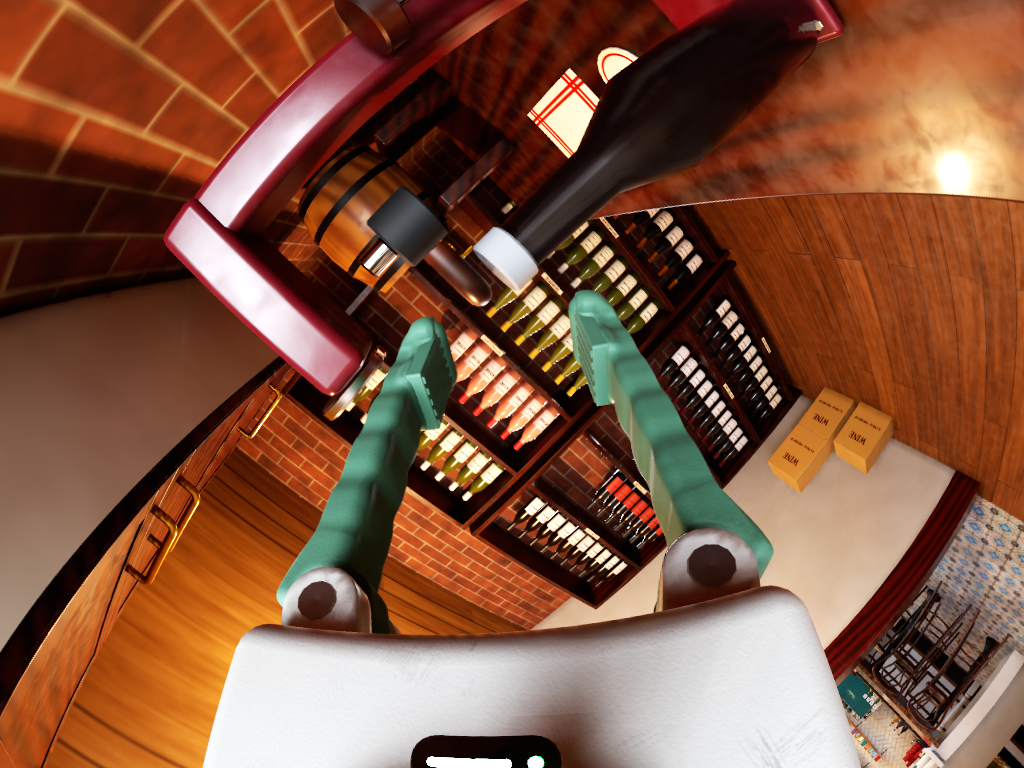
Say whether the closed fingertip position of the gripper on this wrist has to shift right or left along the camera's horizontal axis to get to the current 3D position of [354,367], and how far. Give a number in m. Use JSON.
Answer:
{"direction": "left", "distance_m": 0.084}

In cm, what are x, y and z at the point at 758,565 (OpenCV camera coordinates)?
(4.8, 3.5, 6.8)

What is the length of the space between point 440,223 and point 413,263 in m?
0.027

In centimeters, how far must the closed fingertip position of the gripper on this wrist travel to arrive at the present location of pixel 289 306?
12.0

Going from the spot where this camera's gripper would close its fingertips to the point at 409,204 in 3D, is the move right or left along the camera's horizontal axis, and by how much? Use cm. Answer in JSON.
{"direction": "left", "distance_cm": 5.4}

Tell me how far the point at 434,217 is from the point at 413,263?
0.029 m

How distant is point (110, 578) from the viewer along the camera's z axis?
0.979 ft

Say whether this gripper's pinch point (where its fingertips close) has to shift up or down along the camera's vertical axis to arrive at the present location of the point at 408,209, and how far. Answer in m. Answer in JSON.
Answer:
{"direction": "up", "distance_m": 0.075}

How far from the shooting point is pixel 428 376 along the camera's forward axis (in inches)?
5.78

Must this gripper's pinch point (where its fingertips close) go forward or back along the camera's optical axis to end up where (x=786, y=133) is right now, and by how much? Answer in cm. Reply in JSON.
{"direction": "forward", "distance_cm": 13.7}

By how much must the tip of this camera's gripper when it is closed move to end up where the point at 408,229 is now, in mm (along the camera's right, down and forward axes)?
(-55, -64, 35)

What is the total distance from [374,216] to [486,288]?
2.98 inches

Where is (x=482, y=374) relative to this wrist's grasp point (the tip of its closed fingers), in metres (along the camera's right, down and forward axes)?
(-0.142, -0.028, 1.863)

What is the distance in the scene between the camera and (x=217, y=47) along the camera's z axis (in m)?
0.292

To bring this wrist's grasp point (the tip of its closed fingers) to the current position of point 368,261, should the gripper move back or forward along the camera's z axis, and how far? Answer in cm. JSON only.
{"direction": "forward", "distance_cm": 4.6}

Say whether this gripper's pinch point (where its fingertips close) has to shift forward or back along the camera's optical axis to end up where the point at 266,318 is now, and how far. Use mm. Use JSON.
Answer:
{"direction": "forward", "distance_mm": 20}

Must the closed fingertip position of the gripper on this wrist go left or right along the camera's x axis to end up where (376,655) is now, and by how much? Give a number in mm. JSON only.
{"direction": "left", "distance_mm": 20}

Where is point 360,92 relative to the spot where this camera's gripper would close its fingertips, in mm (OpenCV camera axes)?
(-80, -137, 2)

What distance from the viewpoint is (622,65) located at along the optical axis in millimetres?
407

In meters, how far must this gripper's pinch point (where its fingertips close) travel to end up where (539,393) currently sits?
1.887
